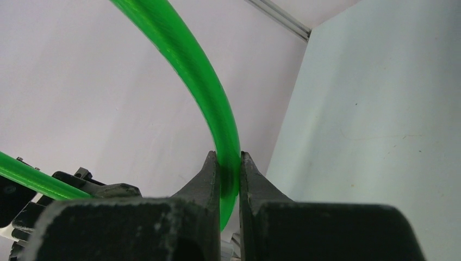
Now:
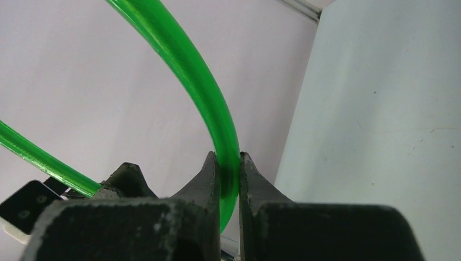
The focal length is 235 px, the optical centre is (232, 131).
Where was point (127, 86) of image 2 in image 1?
[125, 85]
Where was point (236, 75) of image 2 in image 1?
[230, 83]
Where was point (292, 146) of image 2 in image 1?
[279, 152]
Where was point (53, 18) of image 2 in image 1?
[59, 15]
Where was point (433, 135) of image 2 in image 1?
[404, 141]
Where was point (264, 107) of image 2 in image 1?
[255, 115]
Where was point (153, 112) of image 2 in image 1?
[149, 112]
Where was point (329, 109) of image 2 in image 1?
[315, 118]
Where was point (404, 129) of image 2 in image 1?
[380, 136]
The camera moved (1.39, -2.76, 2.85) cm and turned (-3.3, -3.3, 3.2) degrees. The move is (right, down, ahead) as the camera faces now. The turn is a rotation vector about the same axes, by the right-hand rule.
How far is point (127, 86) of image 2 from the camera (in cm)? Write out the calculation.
Same point in image 1: (125, 85)
Lens distortion: small
With the camera's turn undone = (125, 85) rotated by (3.3, 3.3, -3.2) degrees = (137, 78)
Shift in x = 137 - 127 = 10 px
Pixels from centre = 137 - 232 = -95 px
Depth = (focal length * move right - pixels from centre * move ahead) / shift = (235 * 1.39 - (-95) * 2.85) / 10 = (326.65 - (-270.75)) / 10 = 597.4 / 10 = 59.7 cm
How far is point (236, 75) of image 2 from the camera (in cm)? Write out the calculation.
Same point in image 1: (230, 83)
Lens distortion: small
With the camera's turn undone = (230, 83) rotated by (3.3, 3.3, -3.2) degrees = (241, 68)
Shift in y = 68 - 75 = -7 px, too small to triangulate
Depth by eye ≈ 69.3 cm
